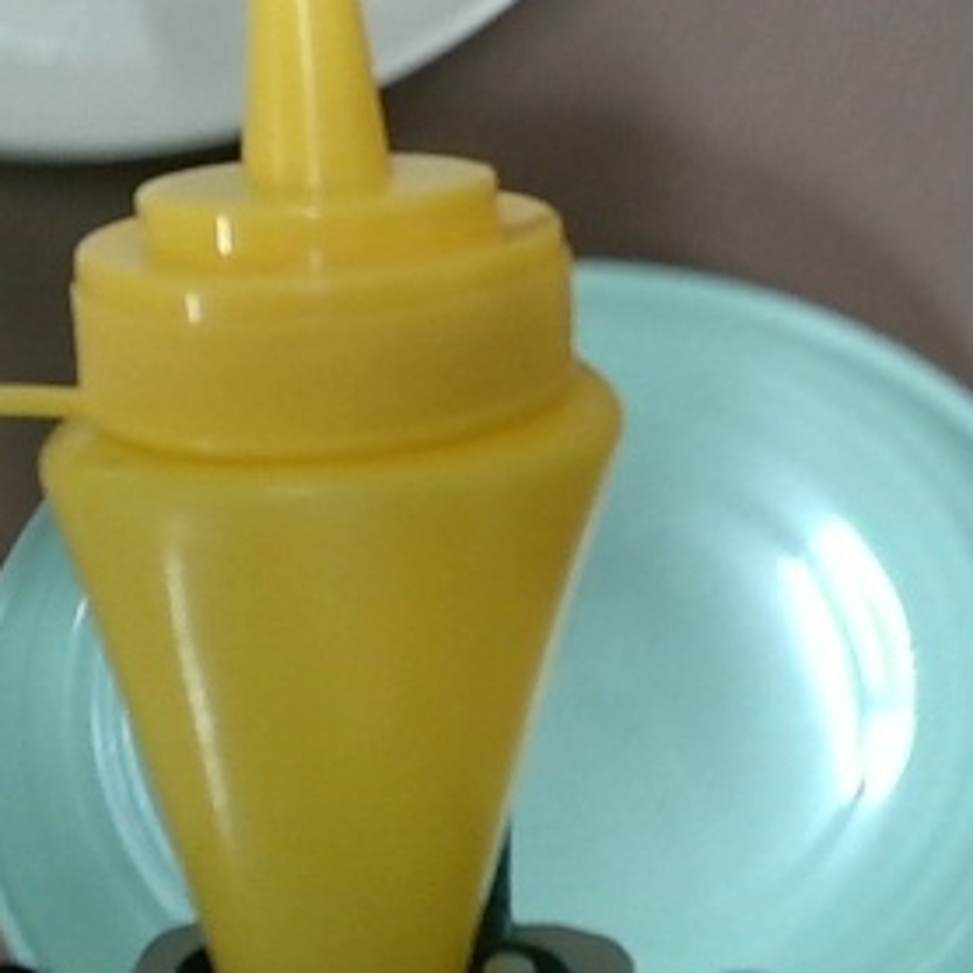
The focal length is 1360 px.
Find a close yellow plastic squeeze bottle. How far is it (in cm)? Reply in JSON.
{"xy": [323, 488], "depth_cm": 8.6}
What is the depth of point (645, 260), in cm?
21.7
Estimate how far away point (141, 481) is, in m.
0.089
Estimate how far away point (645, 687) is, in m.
0.246
